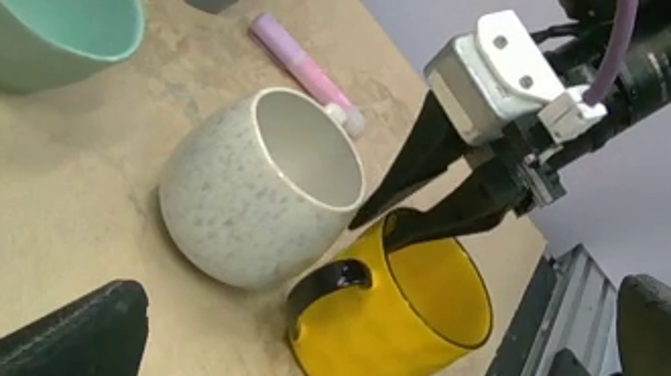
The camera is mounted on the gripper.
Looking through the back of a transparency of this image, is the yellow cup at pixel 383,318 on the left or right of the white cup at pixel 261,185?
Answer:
Left.
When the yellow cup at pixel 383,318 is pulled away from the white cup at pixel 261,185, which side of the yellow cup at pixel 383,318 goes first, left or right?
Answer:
Right.
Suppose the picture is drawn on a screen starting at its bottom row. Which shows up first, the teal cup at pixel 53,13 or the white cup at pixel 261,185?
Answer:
The white cup.
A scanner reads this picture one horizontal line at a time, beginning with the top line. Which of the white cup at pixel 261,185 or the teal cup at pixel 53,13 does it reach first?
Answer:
The teal cup.
